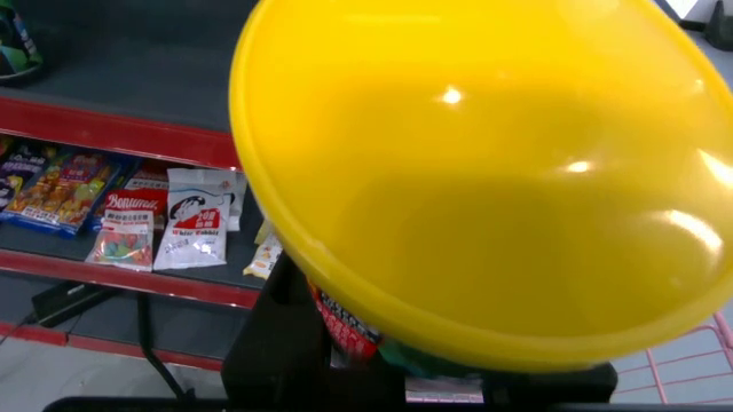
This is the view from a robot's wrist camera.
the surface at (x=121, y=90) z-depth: 0.421 m.
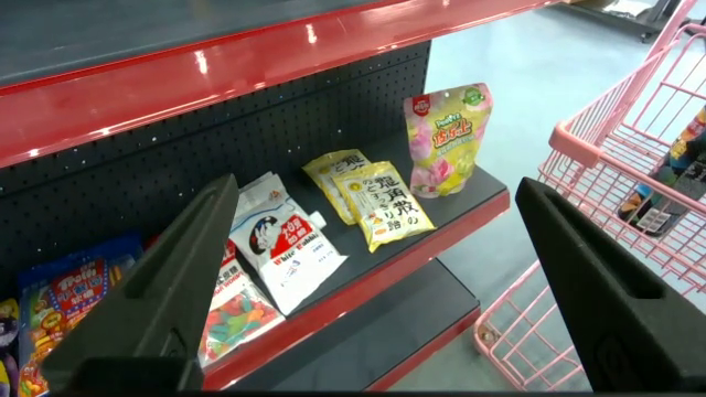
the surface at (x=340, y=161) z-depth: 0.759 m.
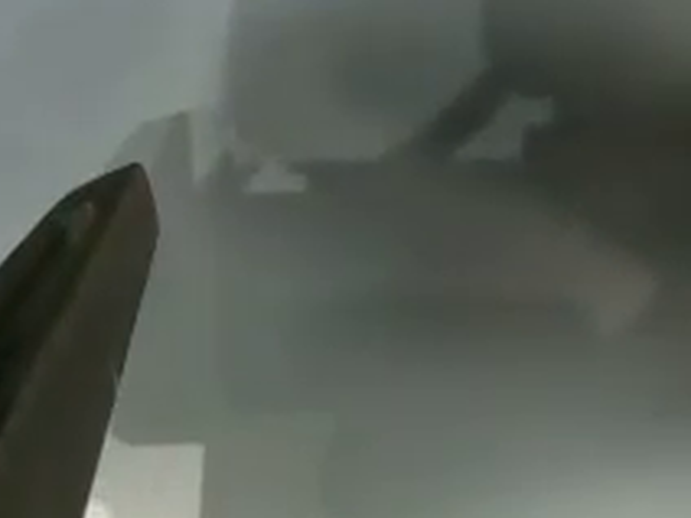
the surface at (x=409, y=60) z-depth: 0.151 m.
